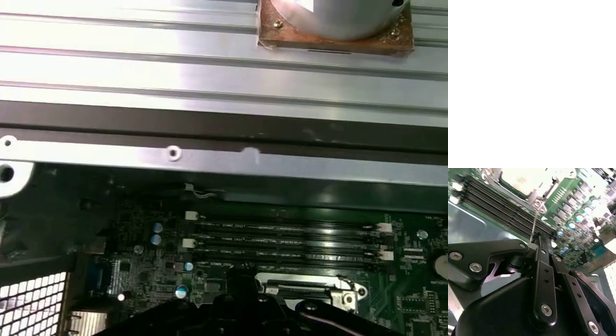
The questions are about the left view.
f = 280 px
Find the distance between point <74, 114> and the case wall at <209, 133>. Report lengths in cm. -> About 4.2 cm apart.
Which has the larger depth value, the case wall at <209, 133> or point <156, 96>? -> Point <156, 96> is farther.
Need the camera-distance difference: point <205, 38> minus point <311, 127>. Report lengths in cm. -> by 19.7 cm
